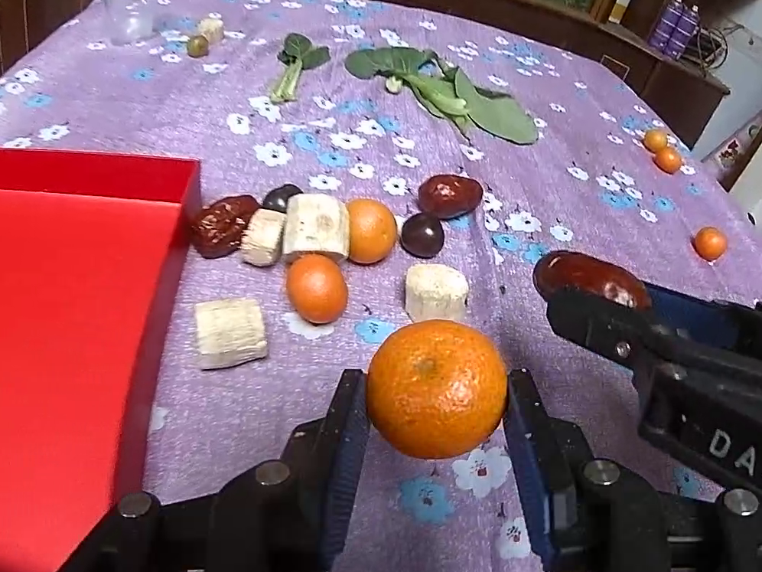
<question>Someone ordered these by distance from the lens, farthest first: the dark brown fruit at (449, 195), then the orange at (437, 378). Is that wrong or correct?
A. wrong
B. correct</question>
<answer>B</answer>
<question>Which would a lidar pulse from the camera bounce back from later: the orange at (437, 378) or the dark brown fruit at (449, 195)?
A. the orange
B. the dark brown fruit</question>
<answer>B</answer>
